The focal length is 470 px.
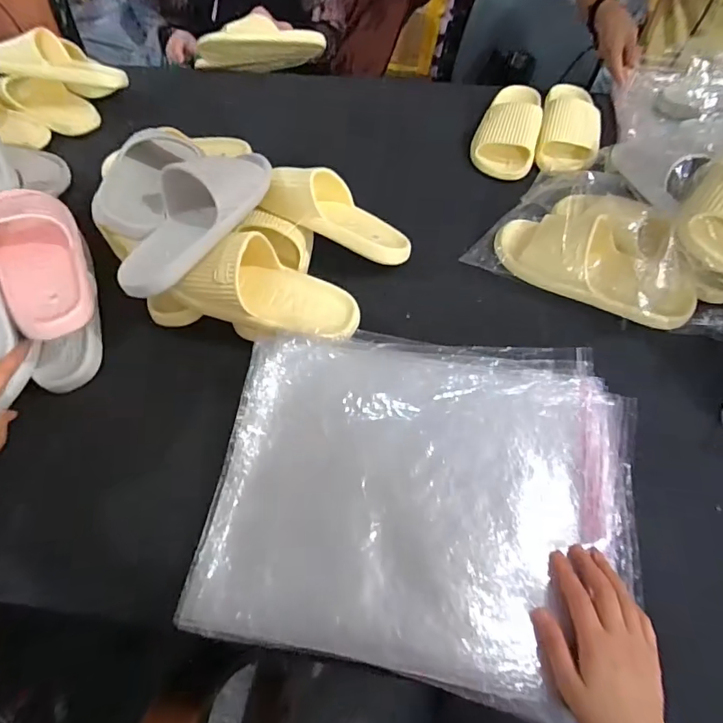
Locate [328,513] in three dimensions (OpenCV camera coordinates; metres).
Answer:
(-0.033, 0.153, 0.466)

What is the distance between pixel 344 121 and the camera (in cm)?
94.7

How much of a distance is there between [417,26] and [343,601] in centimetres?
223.6

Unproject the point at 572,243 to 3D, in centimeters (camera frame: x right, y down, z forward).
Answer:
(27.5, -15.3, 60.6)

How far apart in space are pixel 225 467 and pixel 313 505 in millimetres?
102

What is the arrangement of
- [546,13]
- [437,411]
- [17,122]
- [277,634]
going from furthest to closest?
[546,13]
[17,122]
[437,411]
[277,634]

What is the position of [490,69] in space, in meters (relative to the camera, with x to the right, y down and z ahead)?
(0.371, -0.833, 1.337)

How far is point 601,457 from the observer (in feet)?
1.595

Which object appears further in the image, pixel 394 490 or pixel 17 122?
pixel 17 122

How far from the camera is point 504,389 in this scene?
51.4 centimetres

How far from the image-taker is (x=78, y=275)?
21.82 inches

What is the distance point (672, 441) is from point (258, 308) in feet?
1.770

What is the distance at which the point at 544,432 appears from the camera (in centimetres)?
50.0

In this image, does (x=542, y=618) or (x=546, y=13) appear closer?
(x=542, y=618)

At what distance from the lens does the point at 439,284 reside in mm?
643

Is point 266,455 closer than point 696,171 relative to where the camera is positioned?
Yes

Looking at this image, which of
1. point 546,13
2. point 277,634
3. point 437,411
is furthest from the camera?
point 546,13

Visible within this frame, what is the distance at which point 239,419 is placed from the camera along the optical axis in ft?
1.662

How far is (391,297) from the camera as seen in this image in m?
0.646

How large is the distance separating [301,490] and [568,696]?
0.290 metres

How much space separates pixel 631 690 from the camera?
14.59 inches

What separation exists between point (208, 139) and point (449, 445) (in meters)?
0.658

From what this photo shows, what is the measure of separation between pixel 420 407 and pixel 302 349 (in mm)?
147
